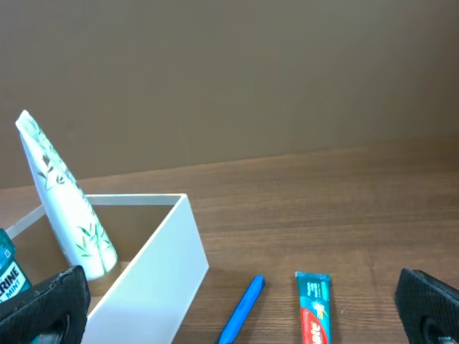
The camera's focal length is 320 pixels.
| the toothpaste tube seen at x=314, y=283 left-right relation to gripper | Right |
| the toothpaste tube seen at x=314, y=283 up/down offset (gripper frame) | Down 167 millimetres |
| end effector to the toothpaste tube seen at x=314, y=283 axial | 169 millimetres |
